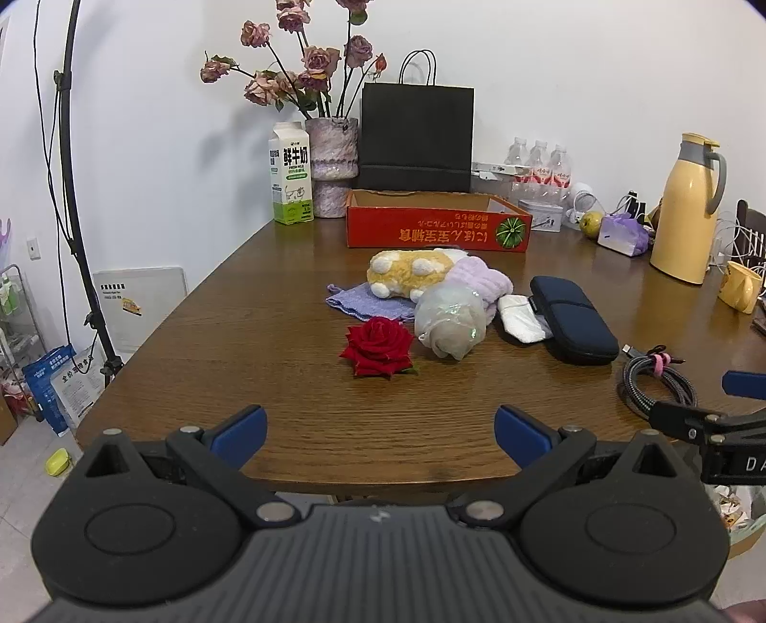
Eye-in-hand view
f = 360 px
If held right in front of the wrist camera, which would block less of the view, the black paper bag near (417, 137) or the red rose near (378, 345)?
A) the red rose
B) the black paper bag
Answer: A
Which side should I shove the dark blue case near (571, 324) from, left or right, so it slides out of the frame across the more distant side edge?
A) right
B) left
Answer: A
Measuring how far the red rose near (378, 345) is from the white pouch, with the tape's end hooked on the white pouch, which way does the tape run across the photo: right or left?
A) right
B) left
Answer: B
Which sideways nudge to the red rose near (378, 345) is the risky one with the white pouch nearby, right or left from the camera's view?
A) right
B) left
Answer: A
